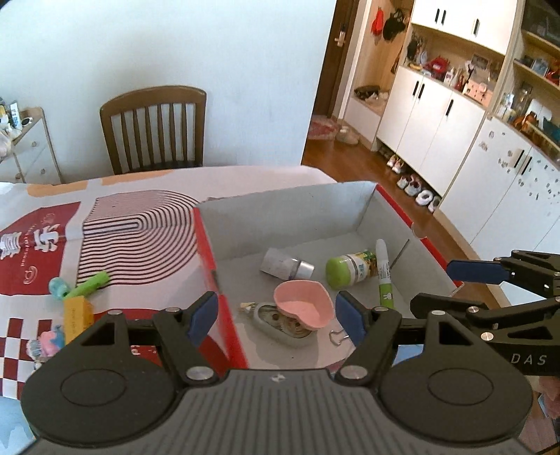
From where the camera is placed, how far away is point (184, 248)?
38.1 cm

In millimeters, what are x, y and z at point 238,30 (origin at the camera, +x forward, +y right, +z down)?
(818, -156, -820)

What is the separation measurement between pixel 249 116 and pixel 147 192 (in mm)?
830

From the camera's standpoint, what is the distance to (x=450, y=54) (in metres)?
1.541

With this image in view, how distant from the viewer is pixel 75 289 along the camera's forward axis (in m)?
0.279

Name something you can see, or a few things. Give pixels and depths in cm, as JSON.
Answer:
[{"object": "table", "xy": [147, 182], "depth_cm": 47.9}, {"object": "yellow block", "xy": [77, 317], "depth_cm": 24.1}, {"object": "green-capped jar", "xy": [350, 270], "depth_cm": 34.5}, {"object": "pink heart-shaped dish", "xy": [303, 308], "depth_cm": 30.8}, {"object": "silver cap", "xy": [304, 270], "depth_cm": 34.0}, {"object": "glue stick", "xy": [383, 270], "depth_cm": 34.2}]

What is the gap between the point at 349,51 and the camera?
2.338 metres

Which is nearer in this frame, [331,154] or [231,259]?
[231,259]

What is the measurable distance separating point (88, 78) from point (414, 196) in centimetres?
238.3

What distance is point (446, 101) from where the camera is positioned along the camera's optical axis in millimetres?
1515

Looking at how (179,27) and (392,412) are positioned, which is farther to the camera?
(179,27)

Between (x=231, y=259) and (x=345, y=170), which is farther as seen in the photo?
(x=345, y=170)

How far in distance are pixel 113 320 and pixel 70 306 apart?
0.267 meters

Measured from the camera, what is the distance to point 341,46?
2315 millimetres

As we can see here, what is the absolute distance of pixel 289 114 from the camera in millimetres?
1192

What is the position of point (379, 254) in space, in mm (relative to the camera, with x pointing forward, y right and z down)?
(354, 147, 30)

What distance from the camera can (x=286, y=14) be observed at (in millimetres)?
810

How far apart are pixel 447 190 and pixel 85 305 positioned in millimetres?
2179
